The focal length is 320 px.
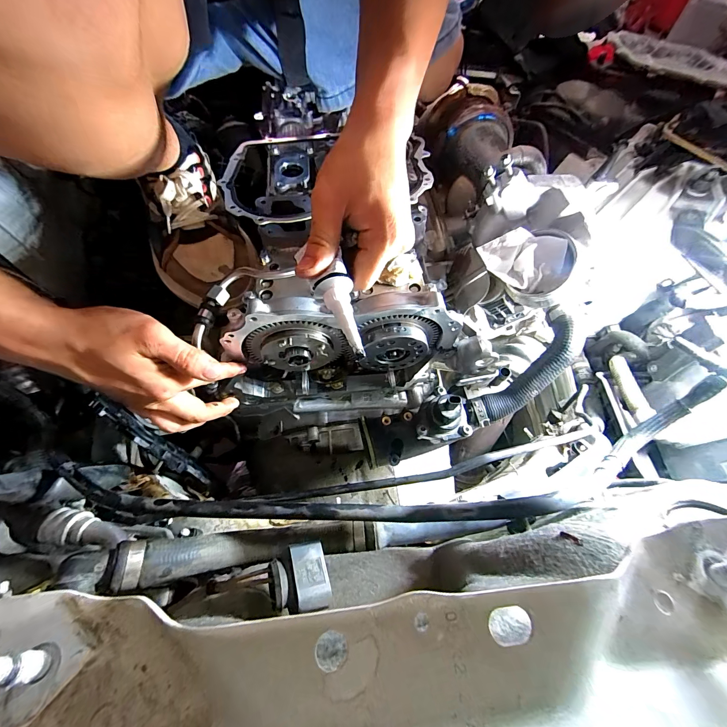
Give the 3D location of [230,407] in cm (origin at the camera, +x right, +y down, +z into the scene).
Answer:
(-14.1, 4.7, 33.6)

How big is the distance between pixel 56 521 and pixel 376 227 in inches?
14.07

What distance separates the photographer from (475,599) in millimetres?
109

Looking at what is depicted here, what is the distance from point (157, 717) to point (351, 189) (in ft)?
0.853

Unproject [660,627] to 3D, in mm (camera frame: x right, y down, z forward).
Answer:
(111, 99, 119)

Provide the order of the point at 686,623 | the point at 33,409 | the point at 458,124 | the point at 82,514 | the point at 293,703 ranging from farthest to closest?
1. the point at 458,124
2. the point at 33,409
3. the point at 82,514
4. the point at 686,623
5. the point at 293,703

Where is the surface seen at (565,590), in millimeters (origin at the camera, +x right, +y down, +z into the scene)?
(71, 80, 111)

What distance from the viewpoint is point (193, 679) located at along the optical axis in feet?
0.342

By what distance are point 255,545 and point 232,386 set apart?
0.194 meters

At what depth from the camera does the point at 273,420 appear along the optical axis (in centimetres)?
51.5

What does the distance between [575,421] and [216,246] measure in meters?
0.562

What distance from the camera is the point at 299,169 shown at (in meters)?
0.403

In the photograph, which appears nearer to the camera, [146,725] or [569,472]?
[146,725]

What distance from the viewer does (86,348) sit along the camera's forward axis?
0.222 metres

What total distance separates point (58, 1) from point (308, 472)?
0.457m

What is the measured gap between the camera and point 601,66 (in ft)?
2.196

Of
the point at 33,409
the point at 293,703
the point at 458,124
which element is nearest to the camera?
the point at 293,703

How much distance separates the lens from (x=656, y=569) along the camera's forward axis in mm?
131

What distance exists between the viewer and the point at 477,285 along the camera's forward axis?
1.257 ft

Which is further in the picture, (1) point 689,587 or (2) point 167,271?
(2) point 167,271

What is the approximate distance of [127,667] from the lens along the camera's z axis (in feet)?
0.348

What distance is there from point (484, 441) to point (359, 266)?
1.731 ft

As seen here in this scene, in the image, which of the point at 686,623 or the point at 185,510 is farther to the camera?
the point at 185,510
